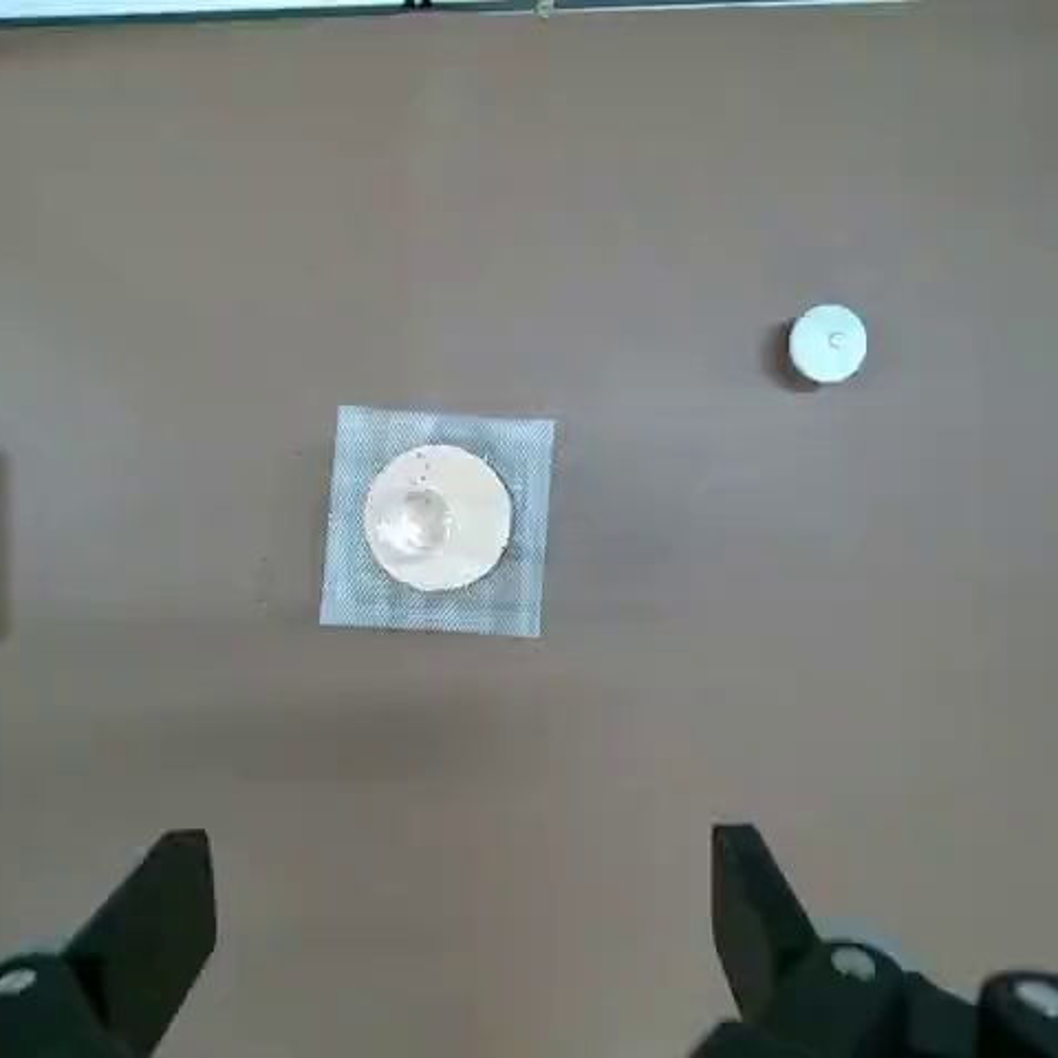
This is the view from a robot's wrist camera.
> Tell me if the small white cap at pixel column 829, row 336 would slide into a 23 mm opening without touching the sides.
no
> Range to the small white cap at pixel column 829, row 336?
~57 cm
